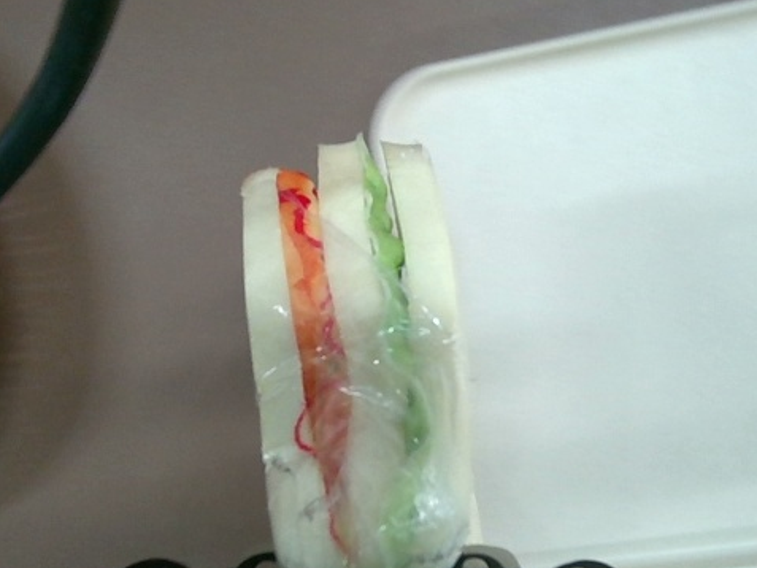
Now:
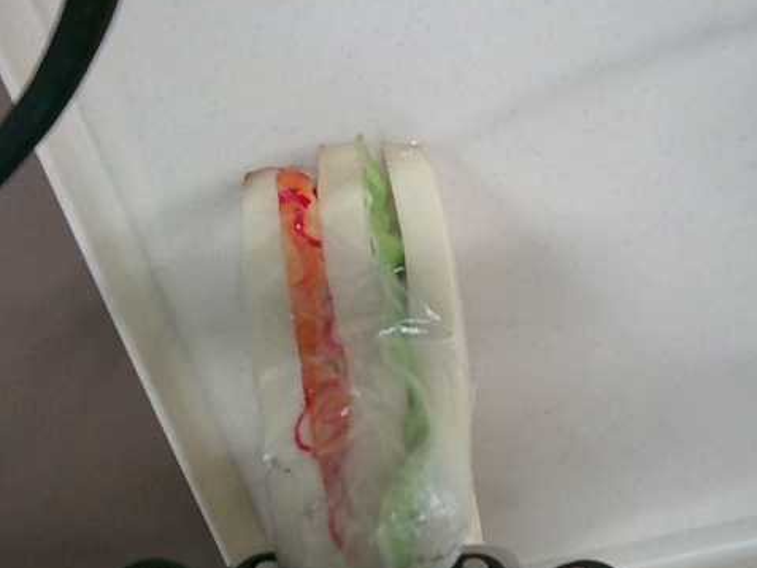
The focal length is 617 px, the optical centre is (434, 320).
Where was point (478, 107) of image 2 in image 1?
[652, 243]
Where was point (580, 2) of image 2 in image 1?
[718, 193]
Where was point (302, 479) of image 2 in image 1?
moved
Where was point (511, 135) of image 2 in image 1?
[669, 262]
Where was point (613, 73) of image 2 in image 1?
[733, 234]
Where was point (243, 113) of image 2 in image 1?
[512, 231]
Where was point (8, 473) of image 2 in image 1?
hidden
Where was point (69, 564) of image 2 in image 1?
hidden
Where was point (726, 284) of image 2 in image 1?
out of view
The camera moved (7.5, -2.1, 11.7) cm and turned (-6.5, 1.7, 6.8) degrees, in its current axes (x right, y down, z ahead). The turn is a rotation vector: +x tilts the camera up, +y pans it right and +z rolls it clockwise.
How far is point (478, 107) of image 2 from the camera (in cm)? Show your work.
Match in image 1: (652, 243)
Lens distortion: small
With the camera's turn undone = (652, 243) rotated by (6.5, -1.7, -6.8) degrees = (621, 147)
Parallax in x = 621 − 478 = 143 px
Pixels from centre = 621 − 434 = 187 px
Depth = (focal length × move right − pixels from centre × move ahead) ÷ parallax = (617 × 7.5 − 187 × 11.7) ÷ 143 = (4627.5 − 2187.9) ÷ 143 = 2439.6 ÷ 143 = 17.1 cm
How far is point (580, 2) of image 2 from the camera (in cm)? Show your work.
Match in image 1: (718, 193)
Lens distortion: small
With the camera's turn undone = (718, 193) rotated by (6.5, -1.7, -6.8) degrees = (684, 87)
Parallax in x = 684 − 580 = 104 px
Pixels from centre = 684 − 434 = 250 px
Depth = (focal length × move right − pixels from centre × move ahead) ÷ parallax = (617 × 7.5 − 250 × 11.7) ÷ 104 = (4627.5 − 2925) ÷ 104 = 1702.5 ÷ 104 = 16.4 cm
